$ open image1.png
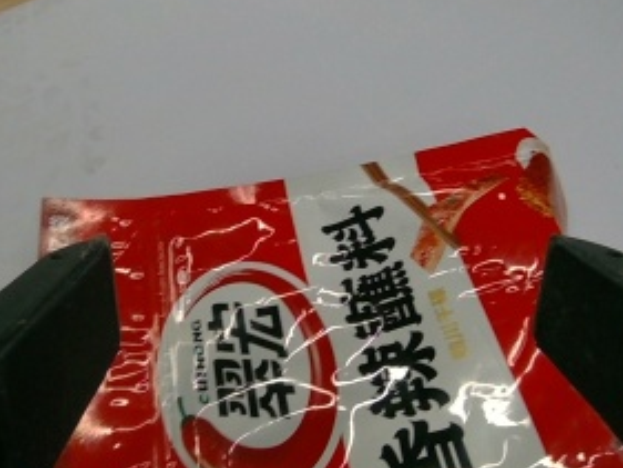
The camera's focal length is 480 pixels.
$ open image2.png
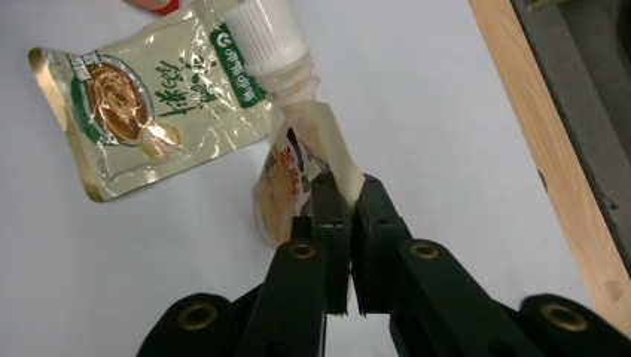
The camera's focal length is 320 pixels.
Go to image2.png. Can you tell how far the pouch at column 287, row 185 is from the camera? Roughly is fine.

approximately 13 cm

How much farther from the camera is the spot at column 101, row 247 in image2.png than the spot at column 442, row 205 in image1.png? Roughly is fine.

4 cm

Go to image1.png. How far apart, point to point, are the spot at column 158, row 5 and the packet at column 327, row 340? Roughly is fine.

approximately 26 cm

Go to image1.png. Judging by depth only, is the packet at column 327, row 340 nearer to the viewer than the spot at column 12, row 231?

yes

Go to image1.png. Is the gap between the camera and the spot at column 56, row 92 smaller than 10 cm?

no

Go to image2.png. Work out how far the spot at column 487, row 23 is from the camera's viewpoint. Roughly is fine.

approximately 39 cm

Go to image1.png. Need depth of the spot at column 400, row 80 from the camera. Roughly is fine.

approximately 27 cm

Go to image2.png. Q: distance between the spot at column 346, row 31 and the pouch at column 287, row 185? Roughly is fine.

approximately 24 cm

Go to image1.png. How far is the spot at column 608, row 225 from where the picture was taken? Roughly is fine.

approximately 21 cm

